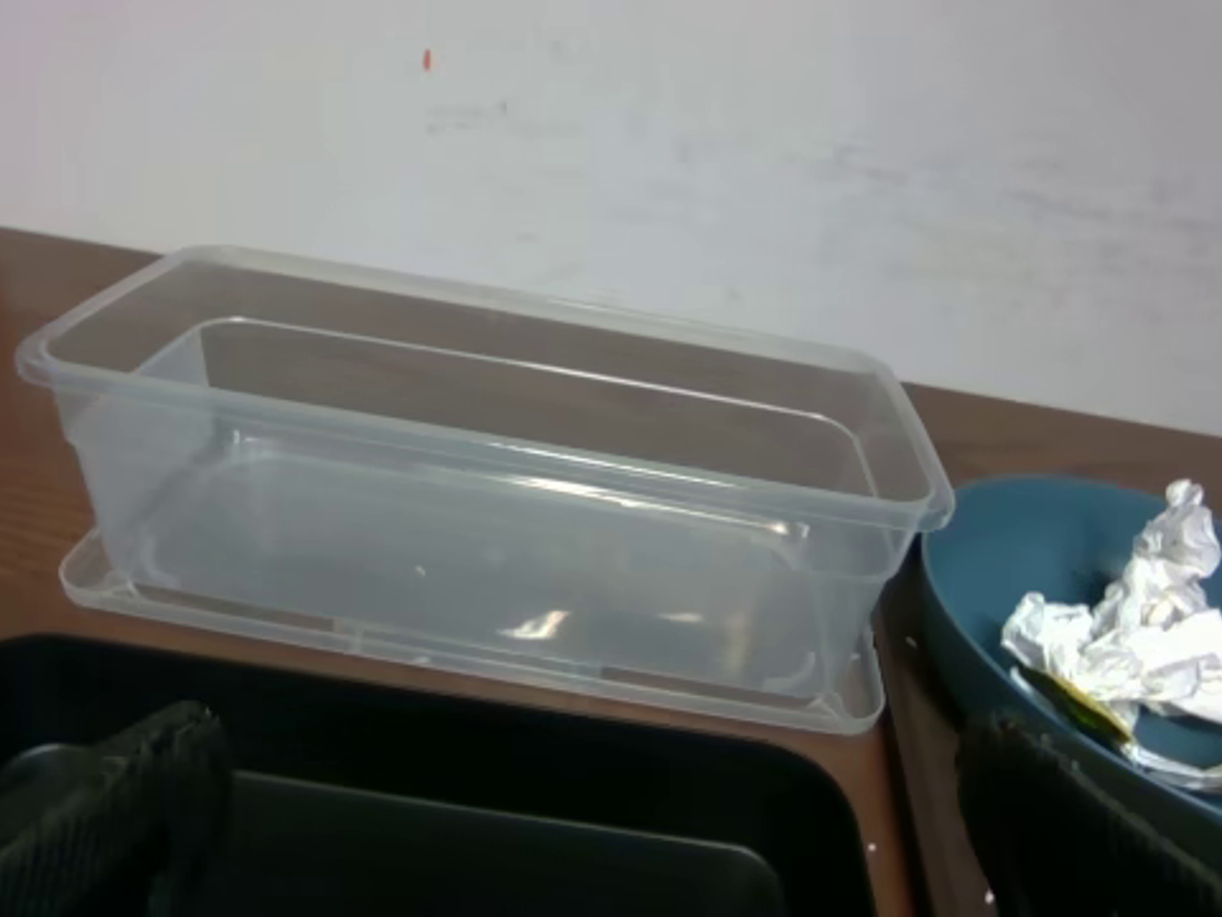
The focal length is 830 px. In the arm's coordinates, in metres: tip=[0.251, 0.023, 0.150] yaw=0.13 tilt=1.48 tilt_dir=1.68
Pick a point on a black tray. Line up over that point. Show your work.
Black tray: at (411, 762)
Where the gripper would land: below the picture
Gap right in the picture ≈ -0.037 m
Gap up in the picture ≈ 0.110 m
Picture right, in the arm's axes = (cos(yaw), sin(yaw)) = (cos(0.13), sin(0.13)) = (0.992, 0.130)
Picture up, in the arm's axes = (-sin(yaw), cos(yaw)) = (-0.130, 0.992)
Move = gap right × picture right + gap up × picture up = -0.037 × (0.992, 0.130) + 0.110 × (-0.130, 0.992) = (-0.051, 0.104) m
New position = tip + move = (0.251, 0.023) + (-0.051, 0.104) = (0.200, 0.127) m
Distance to move = √((-0.051)² + 0.104²) = 0.116 m
Lined up before moving (within 0.02 m)? 0.116 ≥ 0.02, so no
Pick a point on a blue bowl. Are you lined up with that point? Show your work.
Blue bowl: at (1073, 538)
Where the gripper would land: below the picture
Gap right in the picture ≈ 0.260 m
Gap up in the picture ≈ 0.264 m
Picture right, in the arm's axes = (cos(yaw), sin(yaw)) = (cos(0.13), sin(0.13)) = (0.992, 0.130)
Picture up, in the arm's axes = (-sin(yaw), cos(yaw)) = (-0.130, 0.992)
Move = gap right × picture right + gap up × picture up = 0.260 × (0.992, 0.130) + 0.264 × (-0.130, 0.992) = (0.224, 0.296) m
New position = tip + move = (0.251, 0.023) + (0.224, 0.296) = (0.475, 0.319) m
Distance to move = √(0.224² + 0.296²) = 0.371 m
Lined up (within 0.02 m)? 0.371 ≥ 0.02, so no
